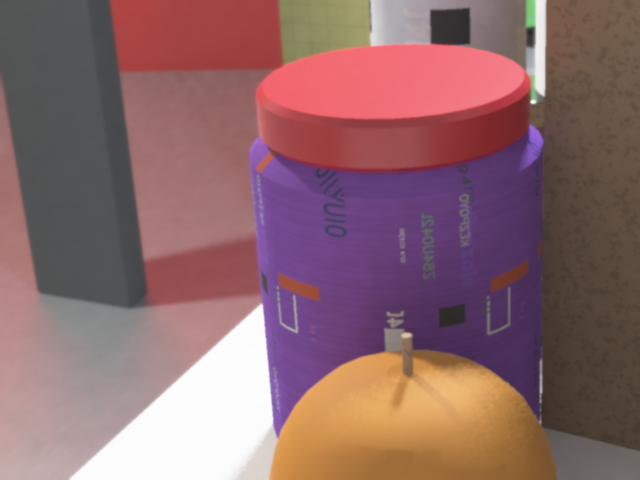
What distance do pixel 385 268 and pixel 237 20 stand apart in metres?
3.412

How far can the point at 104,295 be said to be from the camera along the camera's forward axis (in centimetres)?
228.1

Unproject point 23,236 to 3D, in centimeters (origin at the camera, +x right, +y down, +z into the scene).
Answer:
(-62.8, -0.7, 261.9)

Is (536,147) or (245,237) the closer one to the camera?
(536,147)

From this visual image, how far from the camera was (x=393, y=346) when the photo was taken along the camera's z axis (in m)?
0.339

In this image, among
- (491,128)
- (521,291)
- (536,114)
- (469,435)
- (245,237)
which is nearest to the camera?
(469,435)

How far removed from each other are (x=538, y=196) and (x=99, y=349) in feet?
6.052

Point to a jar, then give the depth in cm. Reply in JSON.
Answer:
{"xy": [398, 213], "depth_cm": 32.3}

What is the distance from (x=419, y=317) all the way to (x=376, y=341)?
0.014 m

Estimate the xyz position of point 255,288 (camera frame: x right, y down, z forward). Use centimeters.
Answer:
(-12.1, 9.1, 231.4)

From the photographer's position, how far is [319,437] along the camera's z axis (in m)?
0.290

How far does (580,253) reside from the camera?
1.190ft

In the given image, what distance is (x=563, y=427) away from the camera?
38.9cm

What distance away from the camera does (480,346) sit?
34.4 centimetres

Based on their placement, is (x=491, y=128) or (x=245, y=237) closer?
(x=491, y=128)

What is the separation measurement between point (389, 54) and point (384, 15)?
0.456ft

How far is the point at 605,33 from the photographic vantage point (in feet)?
1.095

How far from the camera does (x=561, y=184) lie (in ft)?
1.173
